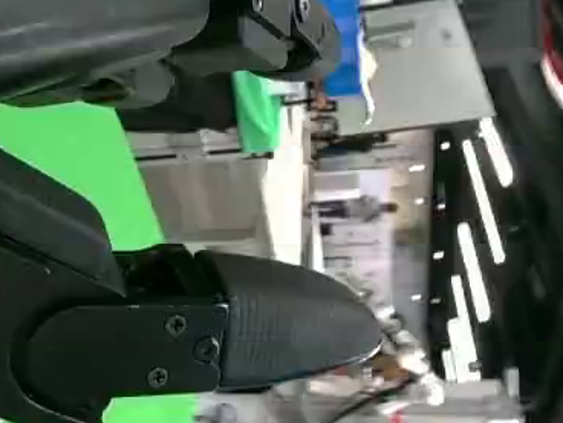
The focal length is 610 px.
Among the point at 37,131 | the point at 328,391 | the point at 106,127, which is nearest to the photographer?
the point at 37,131

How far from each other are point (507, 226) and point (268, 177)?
401.1 centimetres

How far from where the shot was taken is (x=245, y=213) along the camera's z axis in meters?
1.42

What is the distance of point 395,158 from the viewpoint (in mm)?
4947

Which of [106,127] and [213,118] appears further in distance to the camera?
[213,118]

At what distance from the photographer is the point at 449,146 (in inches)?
191.99

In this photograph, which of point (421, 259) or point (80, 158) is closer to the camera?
point (80, 158)

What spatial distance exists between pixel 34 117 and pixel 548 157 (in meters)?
4.89

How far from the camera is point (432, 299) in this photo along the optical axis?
500.4 centimetres

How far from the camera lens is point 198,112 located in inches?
43.88

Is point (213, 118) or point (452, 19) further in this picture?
point (452, 19)

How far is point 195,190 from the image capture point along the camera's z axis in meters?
1.34

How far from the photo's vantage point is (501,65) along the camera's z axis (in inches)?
94.64

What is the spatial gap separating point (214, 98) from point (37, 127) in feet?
2.19

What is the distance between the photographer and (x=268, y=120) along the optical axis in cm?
112.4

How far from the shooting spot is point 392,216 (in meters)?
4.87

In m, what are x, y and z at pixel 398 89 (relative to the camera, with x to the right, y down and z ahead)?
(0.290, -0.307, 1.540)

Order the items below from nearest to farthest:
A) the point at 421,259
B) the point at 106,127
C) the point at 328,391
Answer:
1. the point at 106,127
2. the point at 328,391
3. the point at 421,259

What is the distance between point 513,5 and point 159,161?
1720 mm

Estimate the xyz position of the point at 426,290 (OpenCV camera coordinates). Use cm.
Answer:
(113.4, 62.6, 493.8)

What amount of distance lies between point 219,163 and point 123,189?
0.66 m

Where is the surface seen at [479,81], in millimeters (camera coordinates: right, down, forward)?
(481, -319, 1519)

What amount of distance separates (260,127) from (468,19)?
1577 mm
